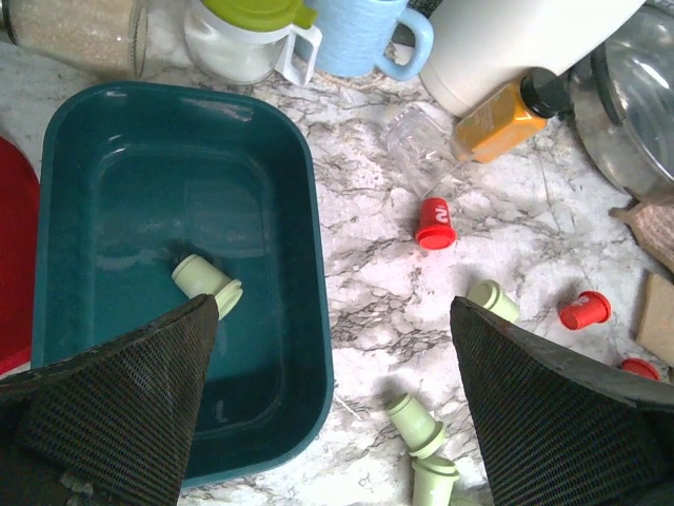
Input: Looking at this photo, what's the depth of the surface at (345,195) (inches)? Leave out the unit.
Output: 14.8
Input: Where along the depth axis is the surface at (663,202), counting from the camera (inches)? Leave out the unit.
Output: 20.1
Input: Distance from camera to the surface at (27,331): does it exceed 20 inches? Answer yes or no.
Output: no
